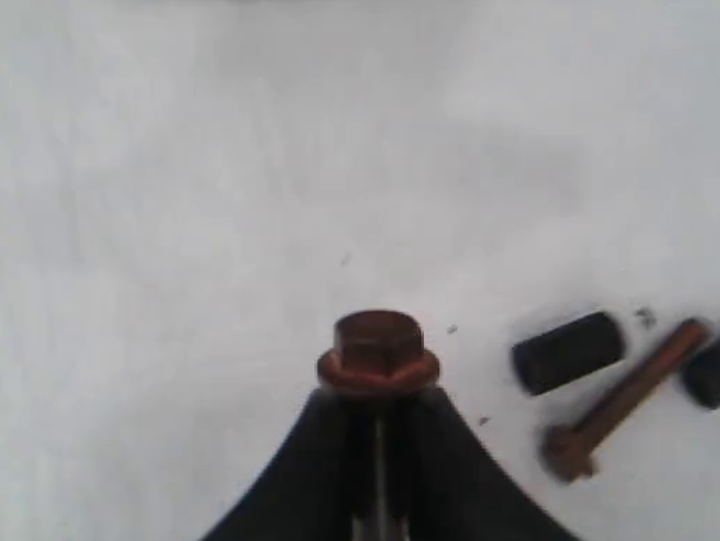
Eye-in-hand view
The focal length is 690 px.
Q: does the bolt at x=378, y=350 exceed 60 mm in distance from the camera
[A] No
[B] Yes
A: B
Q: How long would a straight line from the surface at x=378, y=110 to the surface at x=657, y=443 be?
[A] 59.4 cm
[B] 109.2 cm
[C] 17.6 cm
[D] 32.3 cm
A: C
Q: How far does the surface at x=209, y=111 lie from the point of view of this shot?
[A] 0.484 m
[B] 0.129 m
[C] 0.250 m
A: C
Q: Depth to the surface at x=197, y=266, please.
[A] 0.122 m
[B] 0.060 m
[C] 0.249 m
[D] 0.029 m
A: C
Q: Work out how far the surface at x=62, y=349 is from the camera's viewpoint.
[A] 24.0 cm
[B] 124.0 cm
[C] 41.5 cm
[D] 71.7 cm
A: A
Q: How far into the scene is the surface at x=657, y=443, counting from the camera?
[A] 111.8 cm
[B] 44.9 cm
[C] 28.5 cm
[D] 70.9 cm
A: C
